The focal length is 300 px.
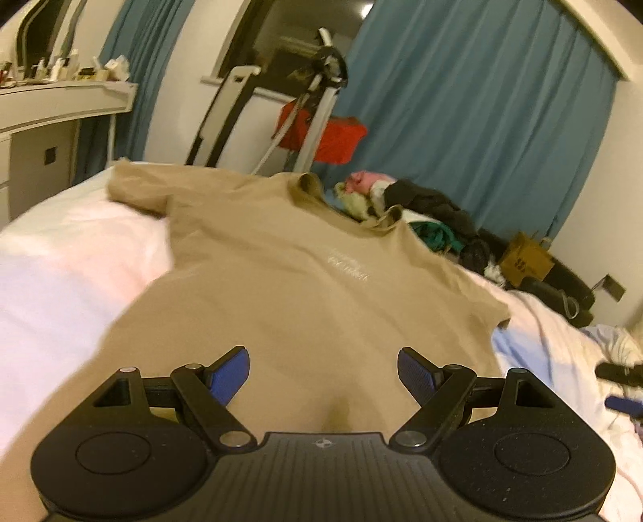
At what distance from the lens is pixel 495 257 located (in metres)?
1.60

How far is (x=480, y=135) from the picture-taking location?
1.31 metres

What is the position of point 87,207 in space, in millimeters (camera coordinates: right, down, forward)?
(-294, -87, 273)

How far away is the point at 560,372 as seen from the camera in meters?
0.42

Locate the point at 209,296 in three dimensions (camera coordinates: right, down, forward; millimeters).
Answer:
(-98, 16, 243)

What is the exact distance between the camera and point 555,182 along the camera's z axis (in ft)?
4.51

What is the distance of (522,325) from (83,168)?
2142 millimetres

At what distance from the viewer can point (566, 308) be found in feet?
3.31

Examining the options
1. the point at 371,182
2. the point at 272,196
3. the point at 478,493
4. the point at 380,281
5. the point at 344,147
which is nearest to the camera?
the point at 478,493

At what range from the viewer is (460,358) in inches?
12.54

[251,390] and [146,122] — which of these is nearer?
[251,390]

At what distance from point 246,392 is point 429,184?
153.6cm

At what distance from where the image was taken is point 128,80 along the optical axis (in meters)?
1.08

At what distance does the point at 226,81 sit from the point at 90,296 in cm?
119.5

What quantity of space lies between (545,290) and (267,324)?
4.075ft

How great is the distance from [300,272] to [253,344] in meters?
0.12

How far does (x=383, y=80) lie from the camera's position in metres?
1.19

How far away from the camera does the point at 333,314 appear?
0.967 ft

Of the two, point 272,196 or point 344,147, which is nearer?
point 272,196

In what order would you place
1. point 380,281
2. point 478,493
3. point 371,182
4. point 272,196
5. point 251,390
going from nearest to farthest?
point 478,493 → point 251,390 → point 380,281 → point 272,196 → point 371,182

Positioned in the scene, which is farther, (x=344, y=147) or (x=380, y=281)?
(x=344, y=147)

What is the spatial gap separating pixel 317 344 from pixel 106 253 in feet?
0.75

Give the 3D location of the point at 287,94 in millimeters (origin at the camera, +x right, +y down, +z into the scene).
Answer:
(-190, -957, 1333)
